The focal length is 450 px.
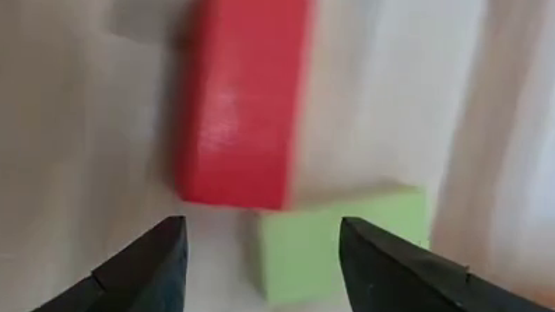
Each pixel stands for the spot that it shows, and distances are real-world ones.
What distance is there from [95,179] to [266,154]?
5.4 centimetres

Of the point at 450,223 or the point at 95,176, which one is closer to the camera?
the point at 95,176

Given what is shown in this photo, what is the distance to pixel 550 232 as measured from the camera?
0.673 feet

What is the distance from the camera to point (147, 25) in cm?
13.5

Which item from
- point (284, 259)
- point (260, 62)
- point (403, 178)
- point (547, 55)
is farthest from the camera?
point (547, 55)

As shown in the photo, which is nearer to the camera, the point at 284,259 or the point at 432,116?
the point at 284,259

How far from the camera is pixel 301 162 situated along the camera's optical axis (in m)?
0.159

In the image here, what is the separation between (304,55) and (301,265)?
0.065 m

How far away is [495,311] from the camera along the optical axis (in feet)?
0.213

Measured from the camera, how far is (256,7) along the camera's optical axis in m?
0.117

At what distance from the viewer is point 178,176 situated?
0.468ft

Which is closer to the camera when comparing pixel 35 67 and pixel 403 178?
pixel 35 67

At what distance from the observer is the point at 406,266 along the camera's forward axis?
0.079 metres

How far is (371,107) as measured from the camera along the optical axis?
0.548 feet

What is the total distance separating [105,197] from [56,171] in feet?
0.054

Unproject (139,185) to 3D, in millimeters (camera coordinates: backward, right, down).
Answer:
(-138, -44, 9)

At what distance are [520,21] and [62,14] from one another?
17.0 cm

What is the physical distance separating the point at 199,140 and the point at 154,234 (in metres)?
0.030

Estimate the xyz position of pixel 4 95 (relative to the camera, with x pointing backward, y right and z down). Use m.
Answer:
(-0.122, -0.078, -0.017)

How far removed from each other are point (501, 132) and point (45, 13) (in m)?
0.172

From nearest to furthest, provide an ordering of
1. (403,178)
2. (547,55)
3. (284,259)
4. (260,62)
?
(260,62)
(284,259)
(403,178)
(547,55)

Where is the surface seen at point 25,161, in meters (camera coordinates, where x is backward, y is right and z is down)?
(-0.125, -0.074, 0.002)

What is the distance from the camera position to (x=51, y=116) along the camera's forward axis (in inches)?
4.99
